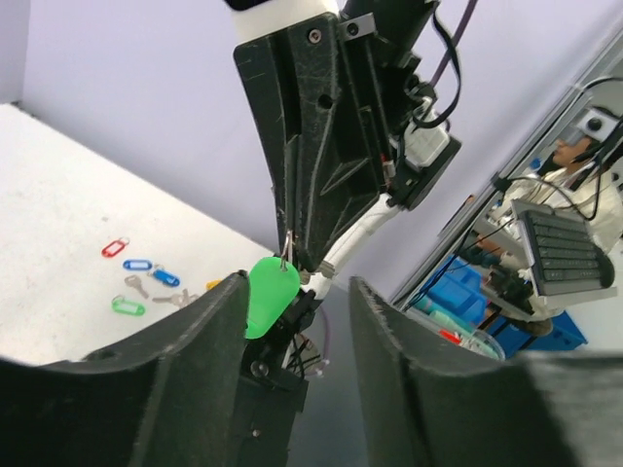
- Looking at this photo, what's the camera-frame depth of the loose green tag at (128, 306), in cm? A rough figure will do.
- Around 60 centimeters
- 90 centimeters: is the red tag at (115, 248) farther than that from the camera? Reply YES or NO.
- NO
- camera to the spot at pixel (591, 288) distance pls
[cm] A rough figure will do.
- Around 76 centimeters
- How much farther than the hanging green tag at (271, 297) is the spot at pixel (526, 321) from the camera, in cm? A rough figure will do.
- Around 136 centimeters
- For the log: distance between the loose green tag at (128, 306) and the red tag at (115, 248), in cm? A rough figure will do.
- Around 14 centimeters
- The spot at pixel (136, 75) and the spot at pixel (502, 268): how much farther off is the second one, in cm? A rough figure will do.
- Around 65 centimeters
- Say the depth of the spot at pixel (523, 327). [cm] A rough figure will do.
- Around 156 centimeters
